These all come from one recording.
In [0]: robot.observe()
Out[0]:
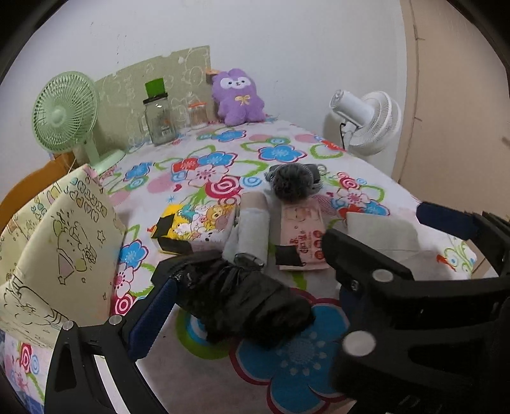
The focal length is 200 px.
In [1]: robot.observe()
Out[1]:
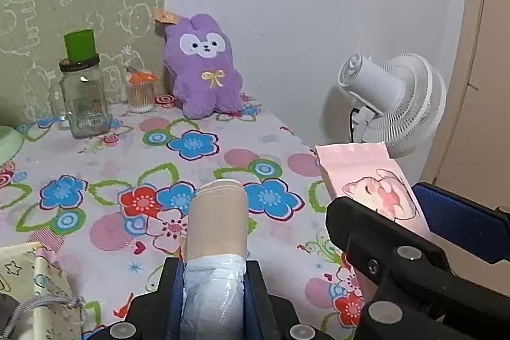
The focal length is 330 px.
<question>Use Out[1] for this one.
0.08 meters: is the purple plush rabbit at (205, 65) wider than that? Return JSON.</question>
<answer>{"value": true}</answer>
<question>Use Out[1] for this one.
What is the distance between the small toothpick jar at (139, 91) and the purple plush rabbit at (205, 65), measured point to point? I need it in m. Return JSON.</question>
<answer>{"value_m": 0.135}</answer>
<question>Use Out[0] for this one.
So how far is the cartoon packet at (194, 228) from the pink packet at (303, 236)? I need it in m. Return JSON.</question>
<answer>{"value_m": 0.093}</answer>
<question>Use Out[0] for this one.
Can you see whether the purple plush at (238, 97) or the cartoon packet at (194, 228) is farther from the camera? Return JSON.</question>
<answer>{"value": "purple plush"}</answer>
